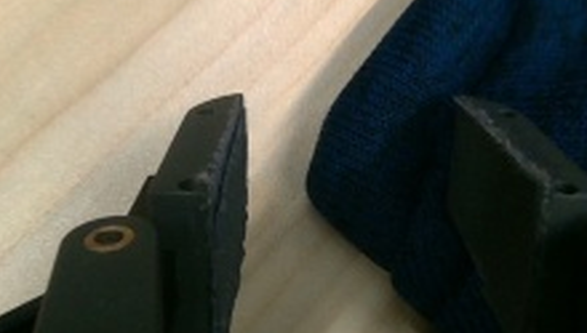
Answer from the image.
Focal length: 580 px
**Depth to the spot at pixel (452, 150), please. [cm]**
approx. 9.5 cm

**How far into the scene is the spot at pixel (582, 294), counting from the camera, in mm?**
approx. 72 mm

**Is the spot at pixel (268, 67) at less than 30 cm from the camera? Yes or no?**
yes

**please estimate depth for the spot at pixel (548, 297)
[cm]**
approx. 7.2 cm

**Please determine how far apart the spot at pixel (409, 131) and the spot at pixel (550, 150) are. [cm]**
approx. 2.5 cm

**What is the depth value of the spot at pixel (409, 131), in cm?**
approx. 9.6 cm

